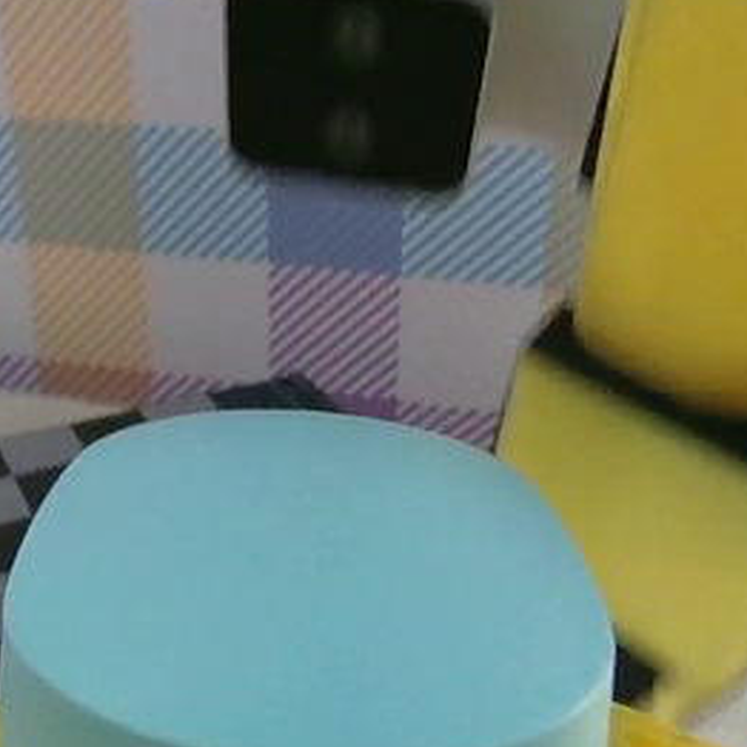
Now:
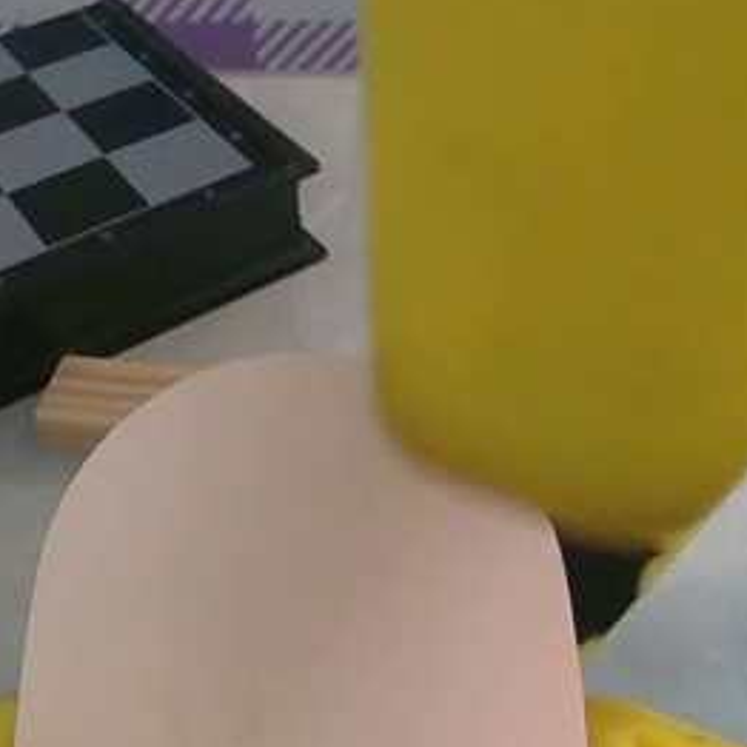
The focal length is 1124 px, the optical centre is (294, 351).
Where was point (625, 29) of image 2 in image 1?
[743, 523]
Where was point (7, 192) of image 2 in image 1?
hidden
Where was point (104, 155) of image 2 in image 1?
hidden
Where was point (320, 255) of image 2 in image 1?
hidden
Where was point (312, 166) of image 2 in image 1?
hidden
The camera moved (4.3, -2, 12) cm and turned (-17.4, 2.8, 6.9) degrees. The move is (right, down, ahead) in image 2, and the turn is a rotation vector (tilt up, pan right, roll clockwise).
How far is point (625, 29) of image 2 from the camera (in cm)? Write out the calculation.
In image 1: (743, 523)
Lens distortion: small
Corrected for the turn = (743, 523) rotated by (17.4, -2.8, -6.9) degrees = (680, 128)
Shift in y = 128 - 29 = 99 px
Pixels from centre = 128 - 351 = -223 px
Depth = (focal length * move down - pixels from centre * move ahead) / shift = (1124 * (-2) - (-223) * 12) / 99 = (-2248 - (-2676)) / 99 = 428 / 99 = 4.3 cm
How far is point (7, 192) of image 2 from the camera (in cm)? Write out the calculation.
In image 1: hidden, so can't triangulate
Depth ~ 40.5 cm
